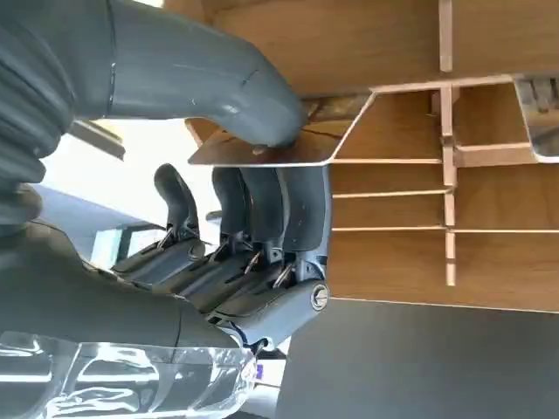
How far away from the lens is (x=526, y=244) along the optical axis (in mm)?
196

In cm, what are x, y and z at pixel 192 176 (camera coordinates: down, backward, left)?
(-3.7, -43.3, 9.7)

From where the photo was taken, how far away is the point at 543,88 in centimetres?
10.5

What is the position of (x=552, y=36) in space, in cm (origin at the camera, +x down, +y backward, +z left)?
(-5.1, -10.7, -8.1)

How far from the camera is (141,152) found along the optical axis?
0.374m

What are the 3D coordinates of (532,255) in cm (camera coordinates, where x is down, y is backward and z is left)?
(2.4, -19.3, -13.5)

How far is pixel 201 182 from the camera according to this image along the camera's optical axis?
0.450m

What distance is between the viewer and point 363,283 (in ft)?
0.742

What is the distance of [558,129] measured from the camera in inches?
3.64

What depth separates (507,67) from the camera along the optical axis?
4.36 inches

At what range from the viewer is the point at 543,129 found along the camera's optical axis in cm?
9.4

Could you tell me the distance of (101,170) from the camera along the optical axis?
0.431m

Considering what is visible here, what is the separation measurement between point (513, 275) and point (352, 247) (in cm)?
9.0
